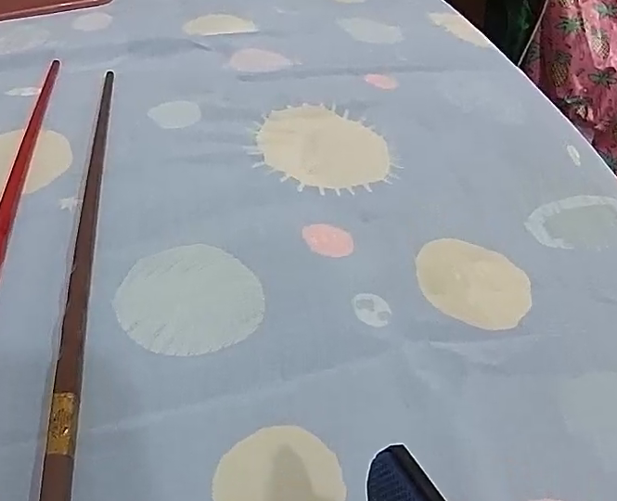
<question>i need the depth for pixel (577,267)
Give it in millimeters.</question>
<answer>around 230 mm</answer>
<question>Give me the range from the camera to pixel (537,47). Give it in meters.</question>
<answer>around 0.882 m</answer>
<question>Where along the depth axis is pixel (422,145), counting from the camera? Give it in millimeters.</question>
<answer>around 277 mm</answer>
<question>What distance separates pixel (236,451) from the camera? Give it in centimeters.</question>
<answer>around 15.0 cm</answer>
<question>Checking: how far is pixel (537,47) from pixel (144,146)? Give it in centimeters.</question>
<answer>around 84.7 cm</answer>
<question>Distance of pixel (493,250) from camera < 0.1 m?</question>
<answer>no</answer>
